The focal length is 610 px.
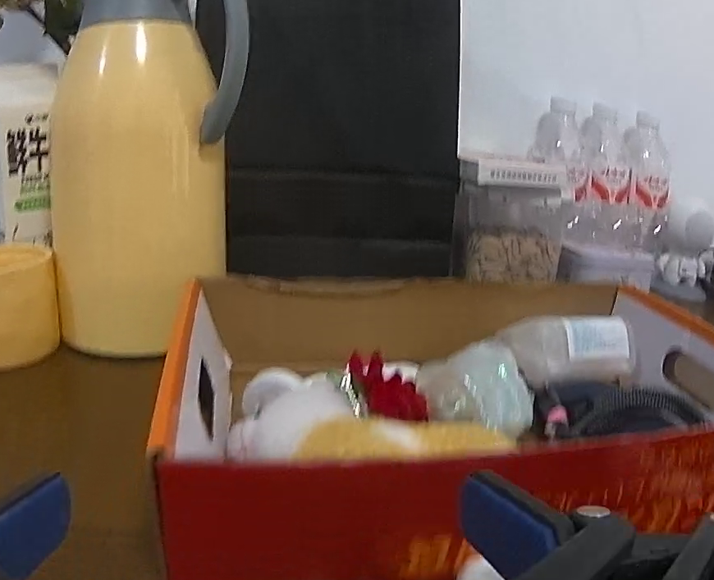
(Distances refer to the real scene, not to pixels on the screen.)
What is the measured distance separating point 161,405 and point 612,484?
0.18 metres

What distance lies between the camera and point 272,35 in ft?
1.78

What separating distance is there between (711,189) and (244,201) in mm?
656

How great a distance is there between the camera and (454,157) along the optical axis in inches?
23.01

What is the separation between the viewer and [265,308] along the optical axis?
40.9cm

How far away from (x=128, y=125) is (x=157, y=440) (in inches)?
11.04

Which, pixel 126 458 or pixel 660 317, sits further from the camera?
pixel 660 317

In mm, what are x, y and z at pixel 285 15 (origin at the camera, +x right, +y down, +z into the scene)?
(-61, -262, 541)

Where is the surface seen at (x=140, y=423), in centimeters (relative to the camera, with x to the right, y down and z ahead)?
(-12.8, 8.0, 34.4)

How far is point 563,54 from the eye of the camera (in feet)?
2.27

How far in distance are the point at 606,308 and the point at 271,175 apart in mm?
323

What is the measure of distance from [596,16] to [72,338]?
2.293ft

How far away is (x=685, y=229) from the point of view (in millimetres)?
711

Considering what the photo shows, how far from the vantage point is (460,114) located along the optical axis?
695mm

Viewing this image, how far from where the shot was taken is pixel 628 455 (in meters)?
0.22

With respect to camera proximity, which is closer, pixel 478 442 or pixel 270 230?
pixel 478 442

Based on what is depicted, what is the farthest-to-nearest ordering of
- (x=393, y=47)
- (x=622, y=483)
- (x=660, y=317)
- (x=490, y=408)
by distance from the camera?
1. (x=393, y=47)
2. (x=660, y=317)
3. (x=490, y=408)
4. (x=622, y=483)

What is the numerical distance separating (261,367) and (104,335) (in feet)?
0.40

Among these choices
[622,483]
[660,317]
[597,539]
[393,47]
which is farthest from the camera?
[393,47]

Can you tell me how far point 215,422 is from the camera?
1.001 feet

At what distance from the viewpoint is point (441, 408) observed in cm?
31.0

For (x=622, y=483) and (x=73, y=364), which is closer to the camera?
(x=622, y=483)

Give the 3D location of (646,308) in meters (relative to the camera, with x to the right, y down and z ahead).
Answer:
(0.217, 0.011, 0.423)
